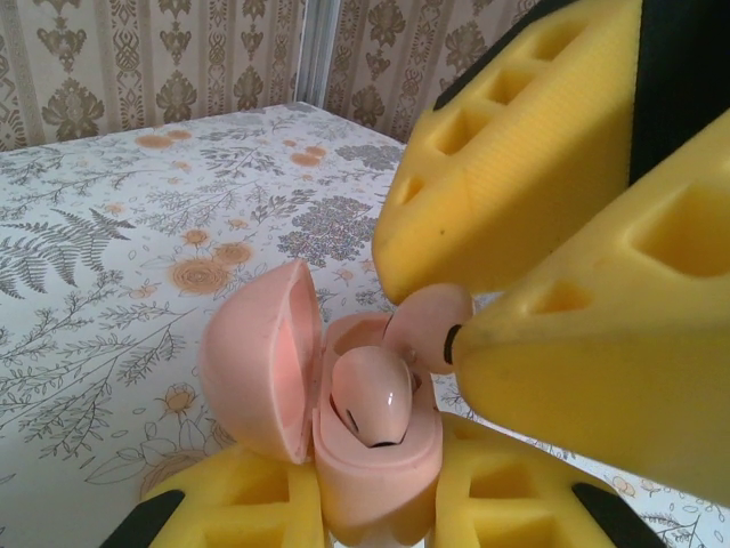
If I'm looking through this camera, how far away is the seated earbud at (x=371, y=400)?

It's roughly 6.4 cm from the lens.

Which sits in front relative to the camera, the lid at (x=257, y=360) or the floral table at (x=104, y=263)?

It looks like the lid is nearer.

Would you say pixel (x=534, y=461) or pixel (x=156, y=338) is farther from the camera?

Pixel (x=156, y=338).

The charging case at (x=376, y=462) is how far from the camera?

The depth is 6.1 cm.

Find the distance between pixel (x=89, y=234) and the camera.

About 35.9 cm.

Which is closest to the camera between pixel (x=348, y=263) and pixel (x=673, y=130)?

Pretty sure it's pixel (x=673, y=130).

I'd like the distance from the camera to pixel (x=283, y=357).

6.7 cm from the camera.

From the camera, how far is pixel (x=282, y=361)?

Estimated at 6.6 cm.

